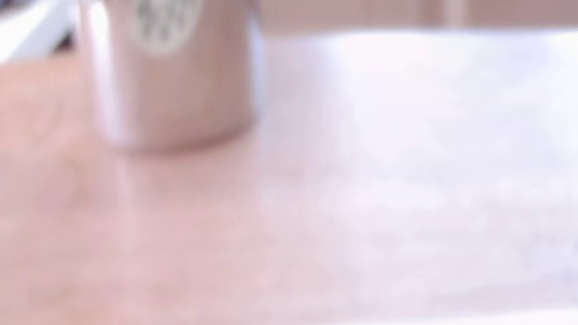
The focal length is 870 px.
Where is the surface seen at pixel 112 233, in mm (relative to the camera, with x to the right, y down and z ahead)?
(-80, 31, 379)

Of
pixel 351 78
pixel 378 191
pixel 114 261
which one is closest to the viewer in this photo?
pixel 114 261

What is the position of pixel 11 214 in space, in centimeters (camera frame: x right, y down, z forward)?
(-13.6, 2.4, 39.8)

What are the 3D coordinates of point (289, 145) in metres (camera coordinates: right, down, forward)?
(0.000, -0.009, 0.441)

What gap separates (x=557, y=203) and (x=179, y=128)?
19.0 centimetres

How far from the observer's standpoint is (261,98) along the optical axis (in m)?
0.467

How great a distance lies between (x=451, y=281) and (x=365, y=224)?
0.054 m

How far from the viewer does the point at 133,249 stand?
0.366m

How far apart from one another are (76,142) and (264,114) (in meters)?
0.106

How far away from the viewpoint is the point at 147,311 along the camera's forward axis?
12.98 inches

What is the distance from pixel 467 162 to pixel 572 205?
0.059 metres

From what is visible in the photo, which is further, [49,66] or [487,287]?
[49,66]

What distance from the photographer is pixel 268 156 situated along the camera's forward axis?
1.417ft

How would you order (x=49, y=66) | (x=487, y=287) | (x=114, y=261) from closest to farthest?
(x=487, y=287)
(x=114, y=261)
(x=49, y=66)

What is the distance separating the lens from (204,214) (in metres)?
0.387

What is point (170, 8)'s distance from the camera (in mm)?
409

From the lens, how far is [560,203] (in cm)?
38.0

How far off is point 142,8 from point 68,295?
5.76 inches

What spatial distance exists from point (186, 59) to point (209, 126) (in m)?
0.039

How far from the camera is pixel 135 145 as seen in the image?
439 millimetres

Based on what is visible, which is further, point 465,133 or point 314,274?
point 465,133

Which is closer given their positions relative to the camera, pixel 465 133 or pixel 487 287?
pixel 487 287

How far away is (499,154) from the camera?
0.424m
